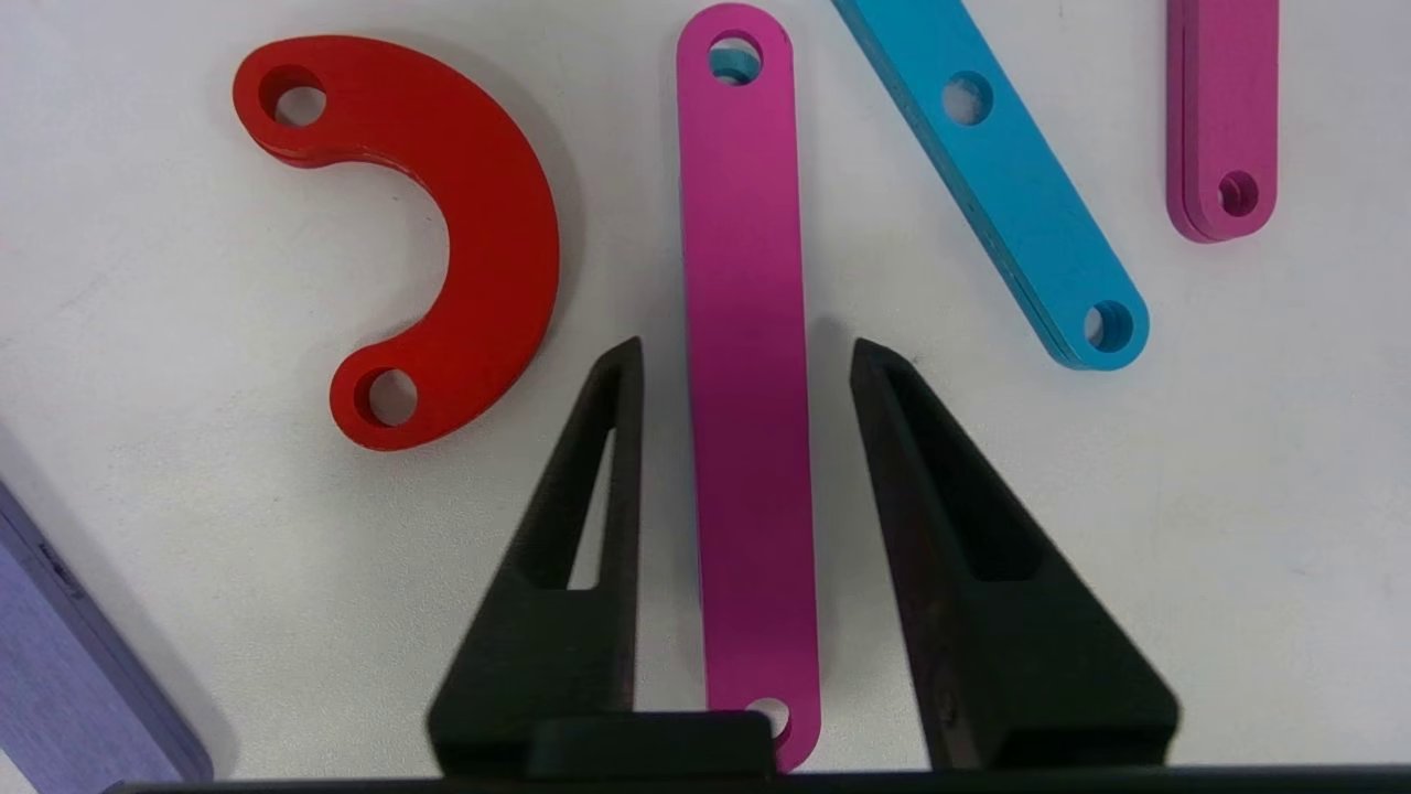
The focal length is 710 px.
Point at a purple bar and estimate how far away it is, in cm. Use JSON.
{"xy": [76, 661], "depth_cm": 11.1}
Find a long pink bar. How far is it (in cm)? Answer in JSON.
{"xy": [746, 363], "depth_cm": 12.1}
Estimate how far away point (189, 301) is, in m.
0.118
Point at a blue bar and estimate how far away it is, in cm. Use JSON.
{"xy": [998, 176], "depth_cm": 13.0}
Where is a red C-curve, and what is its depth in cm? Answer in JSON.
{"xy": [463, 244], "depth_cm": 11.8}
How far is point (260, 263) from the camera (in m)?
0.120
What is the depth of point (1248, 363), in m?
0.145
